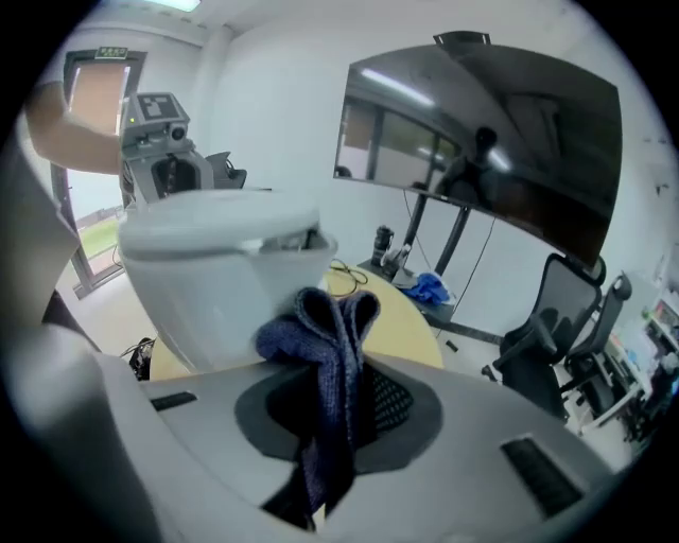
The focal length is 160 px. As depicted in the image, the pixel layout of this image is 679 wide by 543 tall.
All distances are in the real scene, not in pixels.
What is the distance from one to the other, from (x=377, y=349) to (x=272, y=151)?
4.978ft

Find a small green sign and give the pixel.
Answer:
(111, 50)

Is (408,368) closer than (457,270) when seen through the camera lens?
Yes

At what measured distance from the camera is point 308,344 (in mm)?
83

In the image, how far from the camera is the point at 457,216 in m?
0.588

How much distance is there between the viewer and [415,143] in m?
0.499

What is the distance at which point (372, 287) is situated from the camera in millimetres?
452

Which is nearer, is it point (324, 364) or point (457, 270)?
point (324, 364)

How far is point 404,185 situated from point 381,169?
5.38 inches

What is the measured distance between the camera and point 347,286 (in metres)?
0.433

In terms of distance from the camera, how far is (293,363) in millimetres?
82

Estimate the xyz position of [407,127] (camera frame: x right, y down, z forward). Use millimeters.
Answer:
(270, -570, 488)

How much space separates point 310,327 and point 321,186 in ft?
3.973

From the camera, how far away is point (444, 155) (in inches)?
17.67

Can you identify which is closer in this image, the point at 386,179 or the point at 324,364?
the point at 324,364

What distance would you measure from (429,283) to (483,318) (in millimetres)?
1123

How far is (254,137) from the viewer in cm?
105.4

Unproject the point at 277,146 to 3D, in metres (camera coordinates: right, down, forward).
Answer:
(-0.512, -0.986, 1.049)
